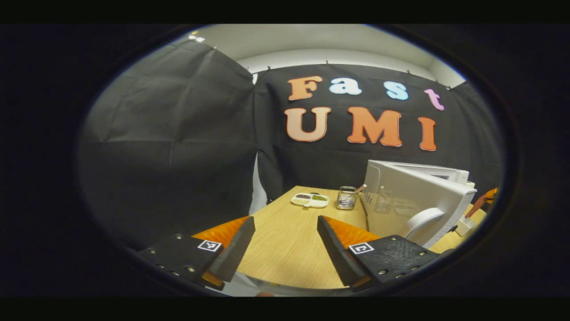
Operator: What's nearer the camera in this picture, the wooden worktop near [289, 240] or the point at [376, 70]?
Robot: wooden worktop near [289, 240]
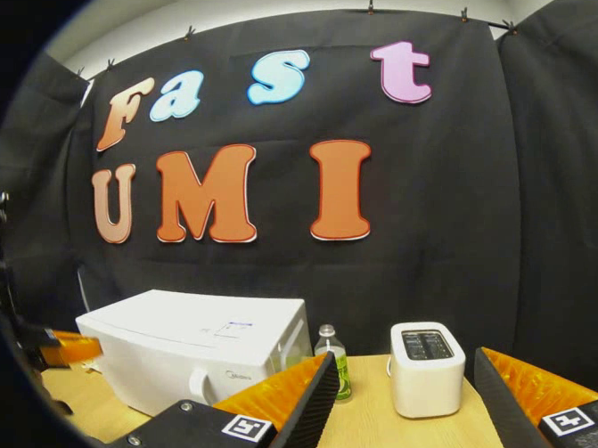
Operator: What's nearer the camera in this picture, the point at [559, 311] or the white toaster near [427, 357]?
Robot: white toaster near [427, 357]
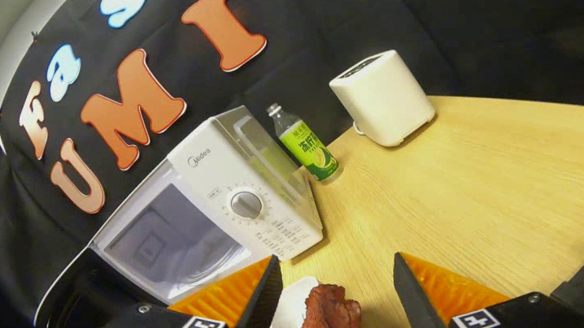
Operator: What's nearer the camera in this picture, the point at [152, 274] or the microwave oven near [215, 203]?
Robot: microwave oven near [215, 203]
